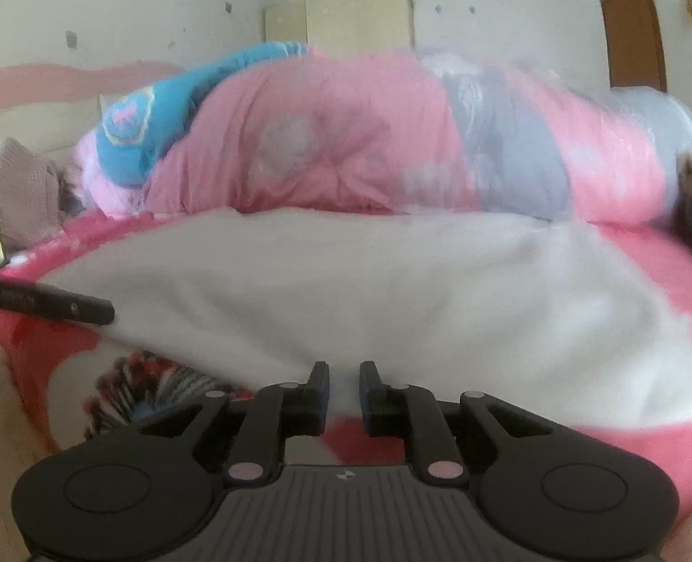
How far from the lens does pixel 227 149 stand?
49.1 centimetres

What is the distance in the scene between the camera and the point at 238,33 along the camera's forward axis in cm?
173.3

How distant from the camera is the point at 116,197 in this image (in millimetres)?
597

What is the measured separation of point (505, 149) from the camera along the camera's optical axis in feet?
1.308

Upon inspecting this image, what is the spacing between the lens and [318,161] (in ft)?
1.586

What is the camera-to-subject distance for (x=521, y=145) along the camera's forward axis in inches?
15.40

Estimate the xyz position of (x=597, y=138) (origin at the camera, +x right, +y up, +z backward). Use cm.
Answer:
(37.8, 21.7, -38.0)

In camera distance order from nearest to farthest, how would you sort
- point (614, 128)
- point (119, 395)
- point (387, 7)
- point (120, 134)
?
point (119, 395) < point (614, 128) < point (120, 134) < point (387, 7)

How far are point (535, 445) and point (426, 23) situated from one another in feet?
9.602

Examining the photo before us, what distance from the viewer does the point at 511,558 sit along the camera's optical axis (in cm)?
3.3

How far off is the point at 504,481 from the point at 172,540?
0.189ft

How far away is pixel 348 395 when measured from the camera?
136 millimetres

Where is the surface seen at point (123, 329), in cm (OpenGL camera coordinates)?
(-14.6, -3.1, -19.0)

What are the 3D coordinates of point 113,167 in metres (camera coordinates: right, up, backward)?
(-0.452, 0.223, -0.529)

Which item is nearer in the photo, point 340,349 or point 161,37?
point 340,349

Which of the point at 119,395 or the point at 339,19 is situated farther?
the point at 339,19

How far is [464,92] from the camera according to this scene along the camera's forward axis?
0.424 metres

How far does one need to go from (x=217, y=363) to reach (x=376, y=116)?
390 mm

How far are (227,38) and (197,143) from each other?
178.5cm

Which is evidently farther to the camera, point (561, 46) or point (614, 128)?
point (561, 46)

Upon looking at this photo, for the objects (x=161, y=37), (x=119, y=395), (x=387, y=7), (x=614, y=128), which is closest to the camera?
(x=119, y=395)

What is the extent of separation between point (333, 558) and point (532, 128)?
0.507m

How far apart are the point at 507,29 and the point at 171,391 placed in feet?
9.720
